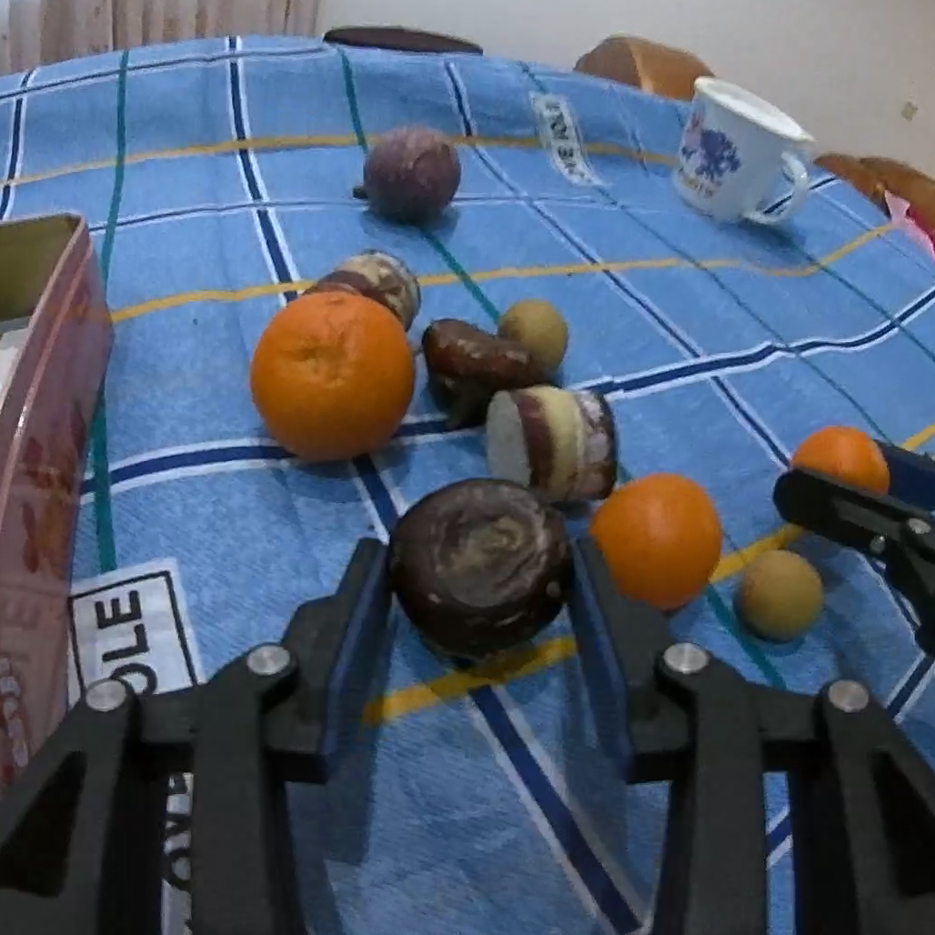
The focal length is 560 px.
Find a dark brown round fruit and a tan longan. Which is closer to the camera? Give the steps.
Dark brown round fruit: at (479, 564), depth ≈ 10.7 cm
Tan longan: at (779, 592), depth ≈ 13.4 cm
Comparison: 10.7 < 13.4
Closer to the camera: dark brown round fruit
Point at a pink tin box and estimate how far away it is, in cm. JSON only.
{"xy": [31, 429], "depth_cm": 9.9}
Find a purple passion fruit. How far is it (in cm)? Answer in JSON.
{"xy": [410, 173], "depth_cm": 24.2}
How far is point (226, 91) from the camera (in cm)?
28.7
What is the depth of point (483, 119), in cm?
35.7
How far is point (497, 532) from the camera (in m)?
0.112
